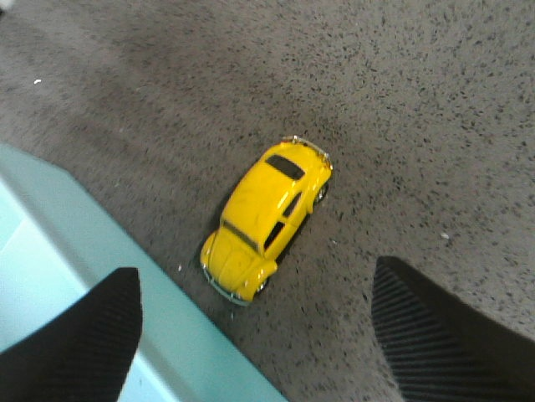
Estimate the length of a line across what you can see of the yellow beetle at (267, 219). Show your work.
Physical size ≈ 4.7 cm
Endpoints: (230, 195), (292, 235)
Apparent size = √((292 − 230)² + (235 − 195)²) = 74 px
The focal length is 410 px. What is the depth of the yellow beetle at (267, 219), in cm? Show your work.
Distance from the camera = focal length × physical size / apparent size = 410 × 4.7 / 74 = 26.0 cm
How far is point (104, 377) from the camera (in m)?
0.086
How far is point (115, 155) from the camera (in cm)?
34.7
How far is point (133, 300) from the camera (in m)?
0.102
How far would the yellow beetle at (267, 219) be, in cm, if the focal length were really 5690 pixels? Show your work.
Distance from the camera = focal length × physical size / apparent size = 5690 × 4.7 / 74 = 361.4 cm
